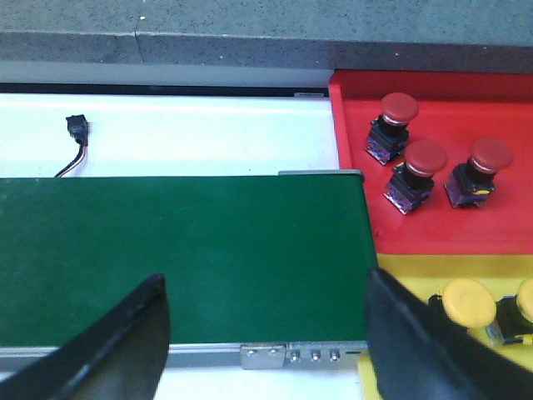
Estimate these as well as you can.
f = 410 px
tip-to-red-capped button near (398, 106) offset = 128 mm right, 6 mm up, 316 mm forward.
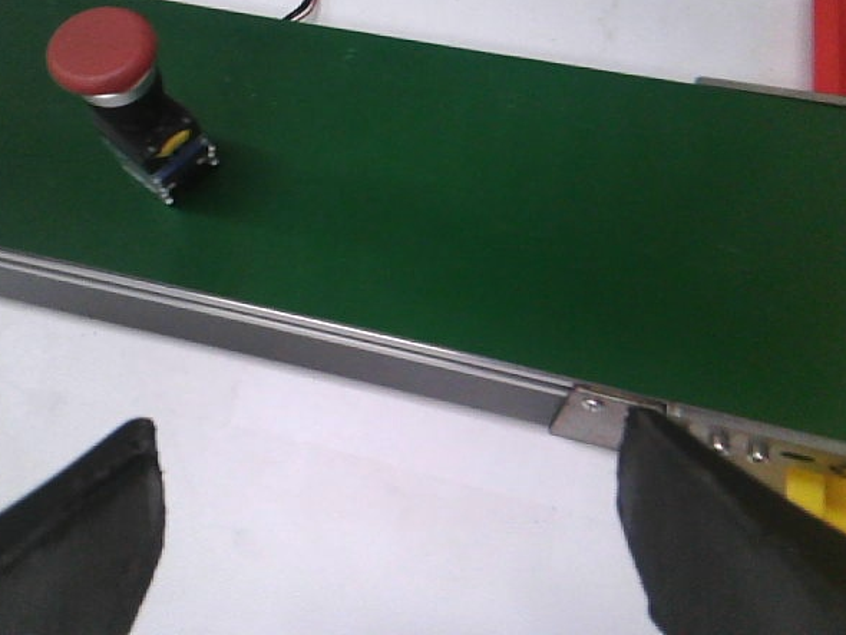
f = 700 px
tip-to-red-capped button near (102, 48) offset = 95 mm left, 59 mm up, 139 mm forward.
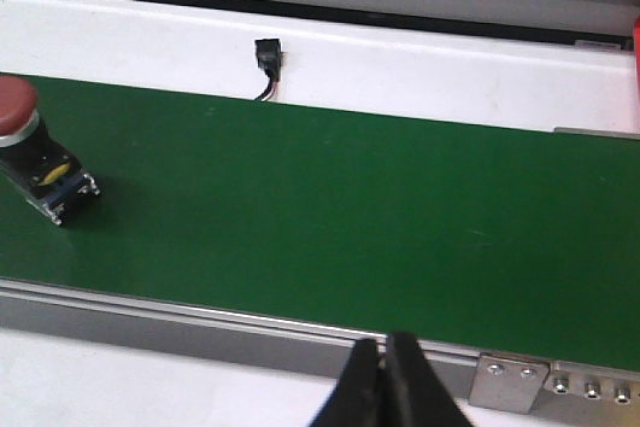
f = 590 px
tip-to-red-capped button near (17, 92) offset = 180 mm left, 27 mm up, 192 mm forward.
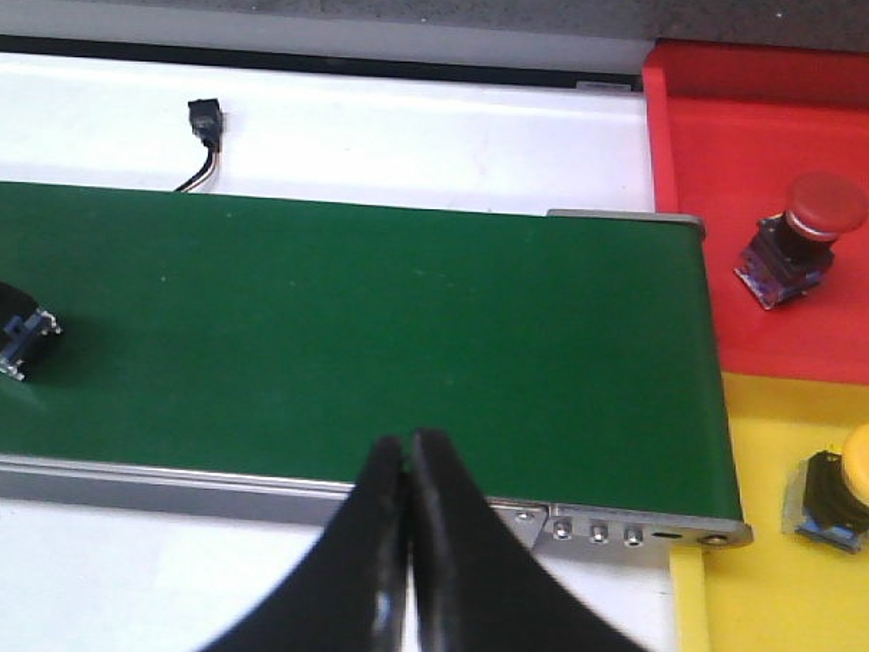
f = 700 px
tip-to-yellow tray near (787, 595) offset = 170 mm right, 171 mm down, 160 mm forward.
